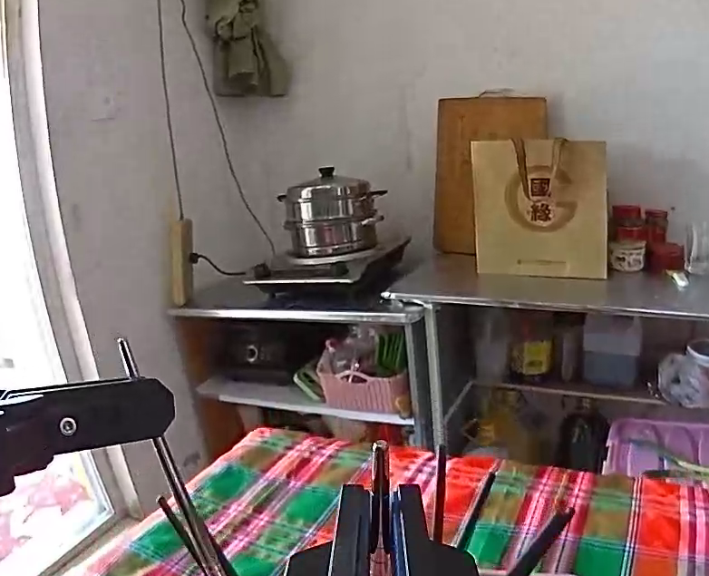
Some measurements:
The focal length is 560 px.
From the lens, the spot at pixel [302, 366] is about one hundred fifty centimetres away.
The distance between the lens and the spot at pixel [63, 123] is one hundred eighteen centimetres.
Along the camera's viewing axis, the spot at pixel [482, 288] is one hundred twenty centimetres out.
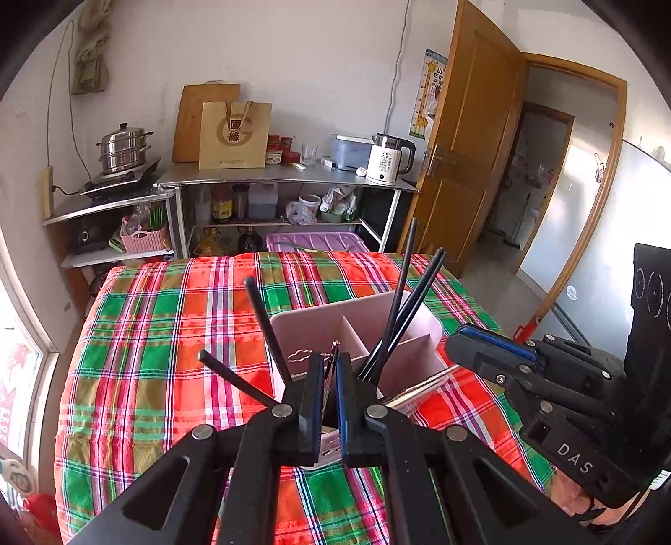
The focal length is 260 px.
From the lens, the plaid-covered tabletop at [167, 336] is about thirty-one centimetres away.
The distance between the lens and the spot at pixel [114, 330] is twenty-eight centimetres.
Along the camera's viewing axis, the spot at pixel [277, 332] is twenty centimetres out.
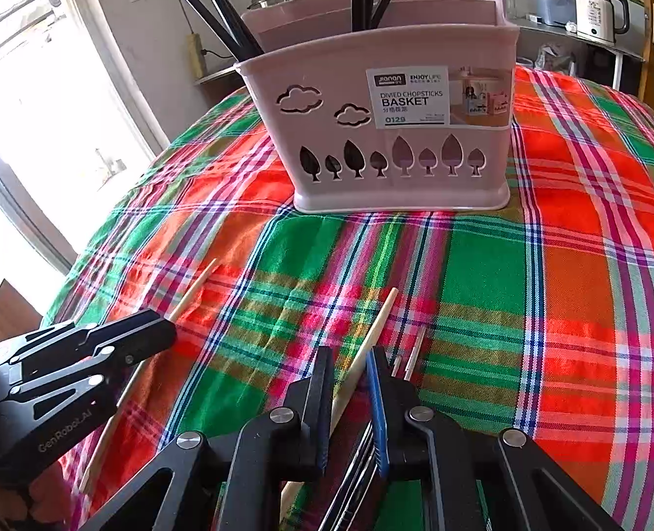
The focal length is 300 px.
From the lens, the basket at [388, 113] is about fourteen centimetres away.
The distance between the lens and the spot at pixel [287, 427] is seven centimetres.
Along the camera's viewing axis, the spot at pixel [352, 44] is eleven centimetres out.
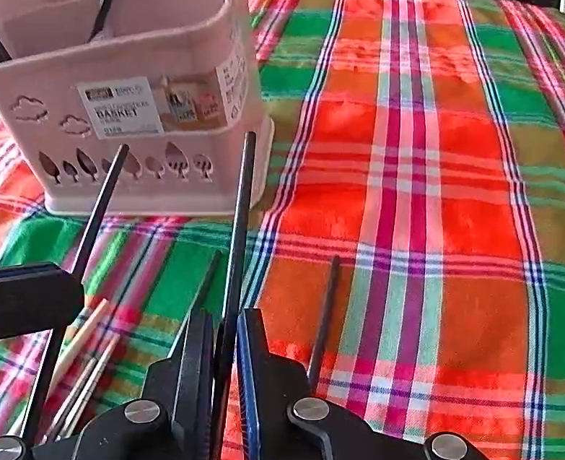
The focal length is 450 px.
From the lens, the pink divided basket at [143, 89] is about nineteen centimetres away.
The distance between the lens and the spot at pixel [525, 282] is nineteen centimetres.
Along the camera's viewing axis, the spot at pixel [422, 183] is twenty-four centimetres out.
